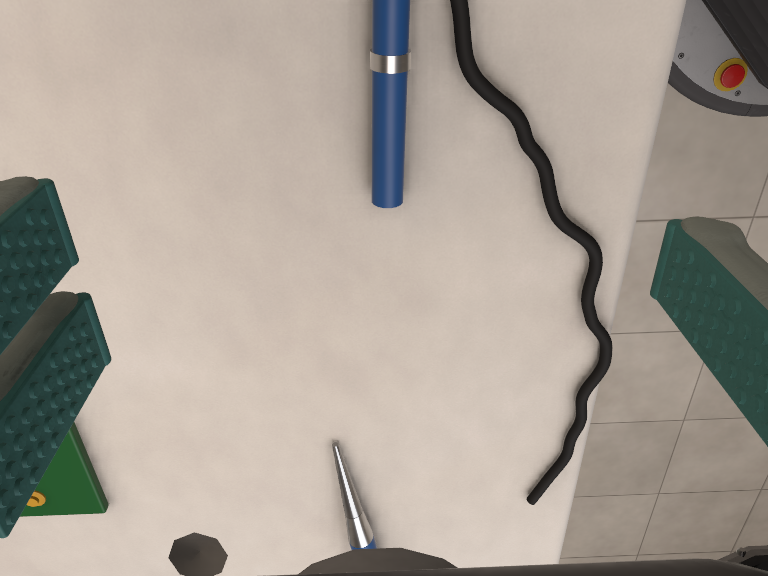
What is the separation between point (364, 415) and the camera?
0.563 metres

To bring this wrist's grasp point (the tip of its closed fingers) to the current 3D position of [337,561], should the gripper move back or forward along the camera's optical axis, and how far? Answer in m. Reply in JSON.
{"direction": "back", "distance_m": 0.106}

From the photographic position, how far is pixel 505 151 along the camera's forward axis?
428 mm

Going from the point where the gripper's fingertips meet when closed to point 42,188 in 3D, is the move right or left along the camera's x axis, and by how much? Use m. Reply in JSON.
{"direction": "left", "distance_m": 0.061}

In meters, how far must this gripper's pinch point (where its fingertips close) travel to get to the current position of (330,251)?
0.338

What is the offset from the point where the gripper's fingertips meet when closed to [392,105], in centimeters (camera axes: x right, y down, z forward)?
(0.7, -10.7, 25.2)

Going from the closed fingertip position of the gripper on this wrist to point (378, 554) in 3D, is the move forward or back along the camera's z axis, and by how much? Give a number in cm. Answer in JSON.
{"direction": "back", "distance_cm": 10.6}

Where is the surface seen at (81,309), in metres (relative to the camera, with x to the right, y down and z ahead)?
(-0.063, 0.004, 0.130)

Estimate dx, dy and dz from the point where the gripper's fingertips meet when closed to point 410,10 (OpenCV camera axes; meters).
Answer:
(0.018, -0.162, 0.243)

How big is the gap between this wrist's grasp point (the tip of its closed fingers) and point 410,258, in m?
0.341

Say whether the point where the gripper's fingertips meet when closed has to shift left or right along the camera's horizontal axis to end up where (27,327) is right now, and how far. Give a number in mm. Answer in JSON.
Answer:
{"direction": "left", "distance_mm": 67}

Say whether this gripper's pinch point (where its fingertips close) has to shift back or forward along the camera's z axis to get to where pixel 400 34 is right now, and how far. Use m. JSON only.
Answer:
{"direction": "forward", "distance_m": 0.230}

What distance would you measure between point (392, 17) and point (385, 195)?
0.112m

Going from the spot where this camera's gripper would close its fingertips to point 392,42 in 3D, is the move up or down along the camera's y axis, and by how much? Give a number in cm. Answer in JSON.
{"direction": "up", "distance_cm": 13.8}

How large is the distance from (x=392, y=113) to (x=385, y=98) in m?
0.010

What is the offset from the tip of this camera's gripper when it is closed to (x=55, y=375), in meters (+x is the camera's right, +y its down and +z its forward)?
(-0.060, 0.021, -0.013)

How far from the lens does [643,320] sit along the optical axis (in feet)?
4.799

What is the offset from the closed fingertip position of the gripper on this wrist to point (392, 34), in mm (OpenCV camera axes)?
(7, -141, 228)

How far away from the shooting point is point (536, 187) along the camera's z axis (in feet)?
1.455
